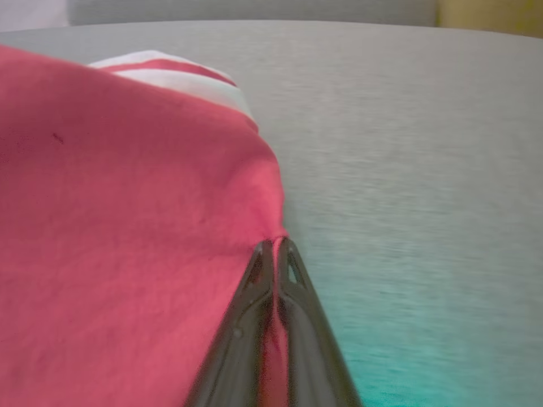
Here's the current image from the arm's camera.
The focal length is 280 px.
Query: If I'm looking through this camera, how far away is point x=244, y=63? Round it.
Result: Around 0.20 m
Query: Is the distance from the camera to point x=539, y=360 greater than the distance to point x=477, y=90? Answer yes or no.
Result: No
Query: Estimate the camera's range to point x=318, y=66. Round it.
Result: Around 0.20 m
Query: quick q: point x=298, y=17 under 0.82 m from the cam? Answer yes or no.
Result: Yes
